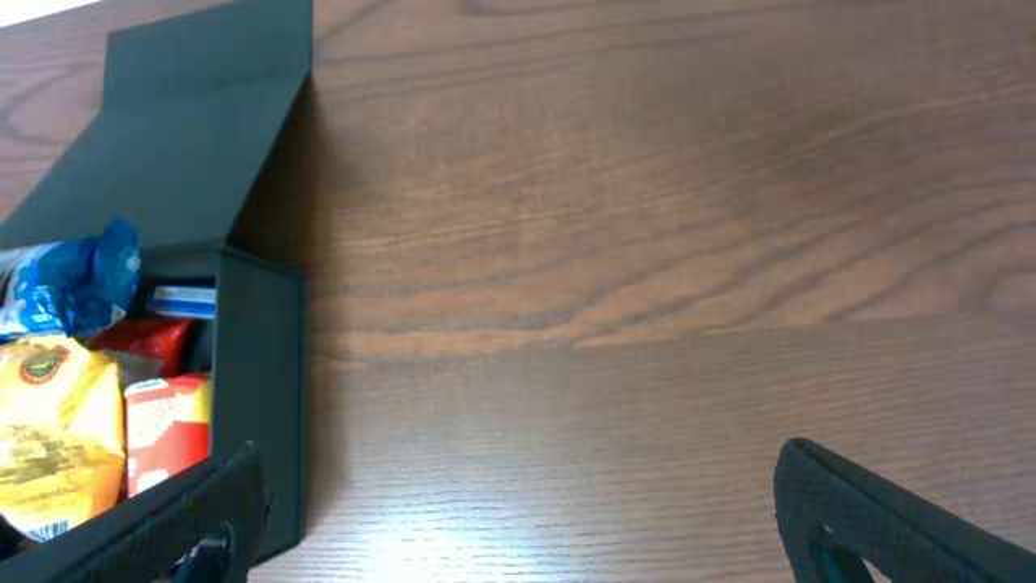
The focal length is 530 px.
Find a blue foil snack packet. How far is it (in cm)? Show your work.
Pixel: (70, 280)
Opposite edges: (65, 242), (73, 334)
Size in the image = √((73 - 65)² + (334 - 242)²) = 92 px
True size ≈ 5.3 cm
Distance from the camera = focal length · true size / size in the image = 530 · 5.3 / 92 = 30.5 cm
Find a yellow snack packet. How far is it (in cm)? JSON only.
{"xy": [62, 454], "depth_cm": 31.4}
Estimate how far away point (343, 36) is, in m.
0.404
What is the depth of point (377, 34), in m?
0.397
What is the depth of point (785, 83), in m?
0.323
